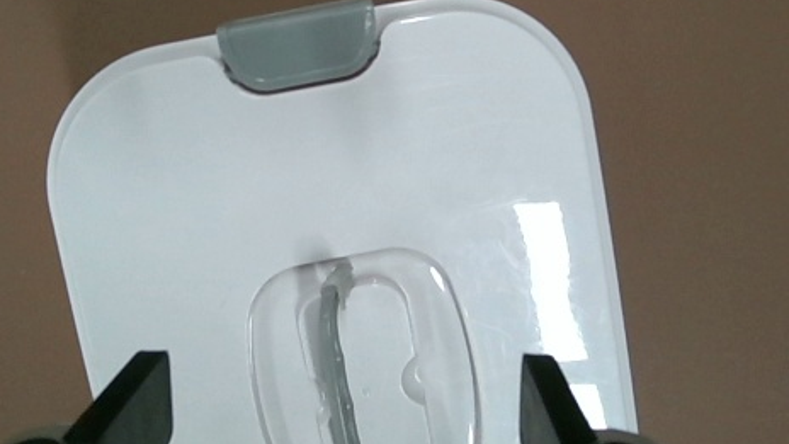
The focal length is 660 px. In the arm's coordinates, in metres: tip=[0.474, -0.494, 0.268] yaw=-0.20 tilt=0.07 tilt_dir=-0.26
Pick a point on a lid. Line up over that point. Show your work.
Lid: pixel (344, 244)
Going straight down, the gripper lands at: (343, 263)
Error right in the picture ≈ 0.000 m
Error up in the picture ≈ 0.009 m
Picture right, in the arm's axes = (cos(yaw), sin(yaw)) = (cos(-0.20), sin(-0.20)) = (0.980, -0.199)
Picture up, in the arm's axes = (-sin(yaw), cos(yaw)) = (0.199, 0.980)
Move = error right * picture right + error up * picture up = 0.000 * (0.980, -0.199) + 0.009 * (0.199, 0.980) = (0.002, 0.009) m
Target = tip + move = (0.474, -0.494) + (0.002, 0.009) = (0.476, -0.485) m
Length of the move = sqrt(0.002^2 + 0.009^2) = 0.009 m
Lined up already (within 0.02 m)? 0.009 < 0.02, so yes
